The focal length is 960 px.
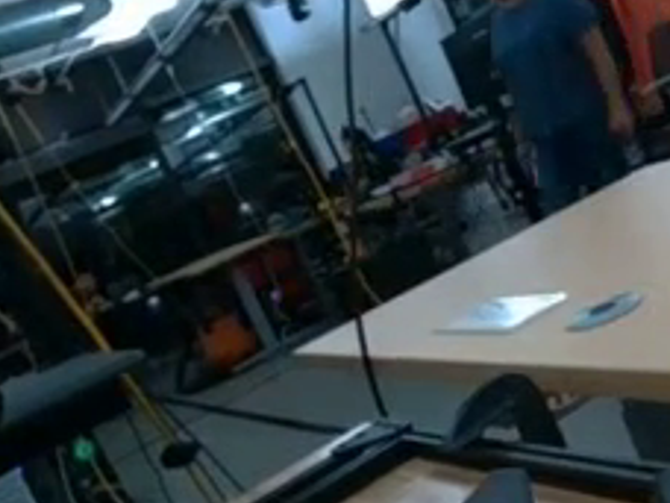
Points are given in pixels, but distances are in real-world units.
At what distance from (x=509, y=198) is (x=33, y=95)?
2480mm

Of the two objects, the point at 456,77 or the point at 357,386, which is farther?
the point at 456,77

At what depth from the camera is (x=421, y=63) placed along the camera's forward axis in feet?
16.63

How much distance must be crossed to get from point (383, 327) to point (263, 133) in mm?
4114

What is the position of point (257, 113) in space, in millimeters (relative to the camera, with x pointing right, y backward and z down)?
(-388, -5274, -719)

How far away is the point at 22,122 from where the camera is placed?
5.09 m

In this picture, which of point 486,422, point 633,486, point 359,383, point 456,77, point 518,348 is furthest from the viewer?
point 456,77

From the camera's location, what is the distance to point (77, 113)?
16.825 ft

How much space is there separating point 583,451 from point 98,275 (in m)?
4.61

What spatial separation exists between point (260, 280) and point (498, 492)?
496.4cm

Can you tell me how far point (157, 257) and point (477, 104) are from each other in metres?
1.81

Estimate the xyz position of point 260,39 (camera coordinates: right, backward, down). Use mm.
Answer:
(-373, -5341, -1116)

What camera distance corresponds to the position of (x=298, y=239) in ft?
16.72

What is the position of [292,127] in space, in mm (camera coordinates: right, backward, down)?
(-205, -5289, -649)

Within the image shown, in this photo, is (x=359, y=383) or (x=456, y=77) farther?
(x=456, y=77)

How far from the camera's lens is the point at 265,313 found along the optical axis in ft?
16.46

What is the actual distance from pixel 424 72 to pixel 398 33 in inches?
9.37

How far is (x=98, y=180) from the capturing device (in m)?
5.12

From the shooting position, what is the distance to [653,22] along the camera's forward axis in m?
3.52

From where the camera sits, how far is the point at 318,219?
5.14 m

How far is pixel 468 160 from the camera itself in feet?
14.18

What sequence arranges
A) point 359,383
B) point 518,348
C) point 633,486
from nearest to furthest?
point 633,486
point 518,348
point 359,383
